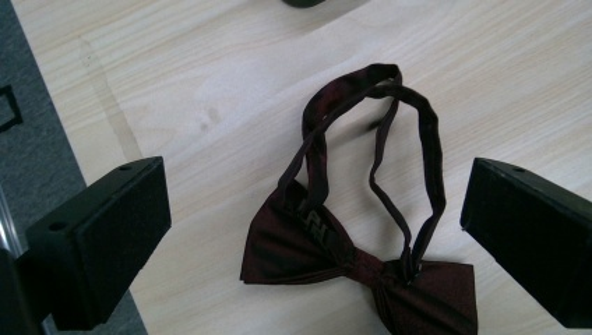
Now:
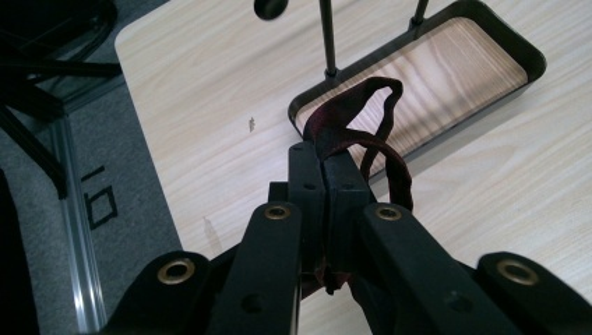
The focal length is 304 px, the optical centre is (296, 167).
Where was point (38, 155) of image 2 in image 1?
out of view
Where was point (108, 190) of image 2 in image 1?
[6, 91]
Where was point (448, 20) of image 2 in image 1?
out of view
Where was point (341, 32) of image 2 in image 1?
out of view
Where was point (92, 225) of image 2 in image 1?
out of view
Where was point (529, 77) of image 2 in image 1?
out of view
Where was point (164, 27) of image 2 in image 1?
out of view
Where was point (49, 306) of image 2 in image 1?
out of view
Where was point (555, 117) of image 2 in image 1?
out of view
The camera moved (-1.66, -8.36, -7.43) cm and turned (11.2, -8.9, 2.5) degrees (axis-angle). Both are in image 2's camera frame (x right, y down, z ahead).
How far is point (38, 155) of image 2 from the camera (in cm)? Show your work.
In image 1: out of view, so can't triangulate
Estimated depth ≈ 105.9 cm
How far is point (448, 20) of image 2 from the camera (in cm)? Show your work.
In image 1: out of view, so can't triangulate
Estimated depth ≈ 28.8 cm
